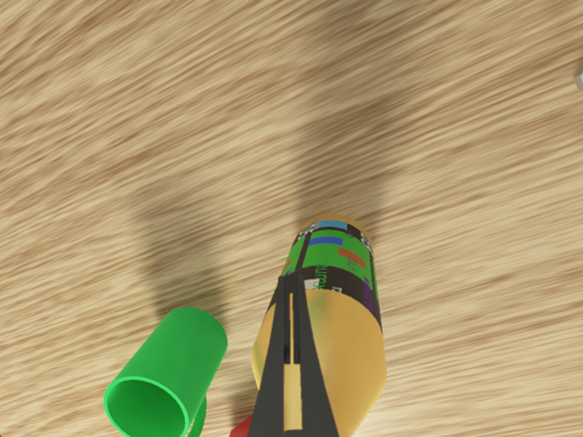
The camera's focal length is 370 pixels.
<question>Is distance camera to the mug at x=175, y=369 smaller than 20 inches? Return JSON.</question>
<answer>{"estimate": true}</answer>
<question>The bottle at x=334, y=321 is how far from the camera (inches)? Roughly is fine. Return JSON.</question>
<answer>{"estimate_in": 6}</answer>
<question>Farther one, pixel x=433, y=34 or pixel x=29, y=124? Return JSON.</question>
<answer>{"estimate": "pixel x=29, y=124"}</answer>
